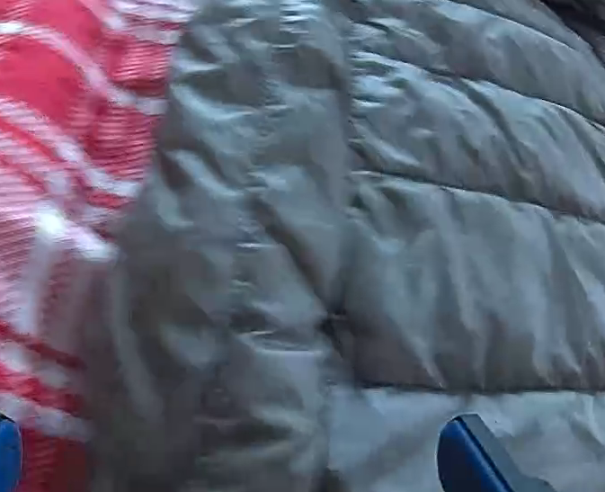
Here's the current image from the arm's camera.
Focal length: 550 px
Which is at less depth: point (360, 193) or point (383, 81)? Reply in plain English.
Weighing point (360, 193) against point (383, 81) for camera distance, the nearer is point (360, 193).

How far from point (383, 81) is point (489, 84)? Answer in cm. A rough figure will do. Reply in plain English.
A straight line from point (489, 84) to point (383, 81) would be 6 cm long.

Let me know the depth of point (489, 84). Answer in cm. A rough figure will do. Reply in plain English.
The scene depth at point (489, 84) is 25 cm.

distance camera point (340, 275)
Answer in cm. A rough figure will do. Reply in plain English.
Along the camera's viewing axis, point (340, 275) is 17 cm out.

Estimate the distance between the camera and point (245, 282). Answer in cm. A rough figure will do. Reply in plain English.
The camera sees point (245, 282) at a depth of 15 cm.

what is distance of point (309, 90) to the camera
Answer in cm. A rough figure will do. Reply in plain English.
The scene depth at point (309, 90) is 19 cm.

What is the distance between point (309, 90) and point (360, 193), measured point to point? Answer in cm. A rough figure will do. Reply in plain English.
Measured point to point, point (309, 90) and point (360, 193) are 4 cm apart.

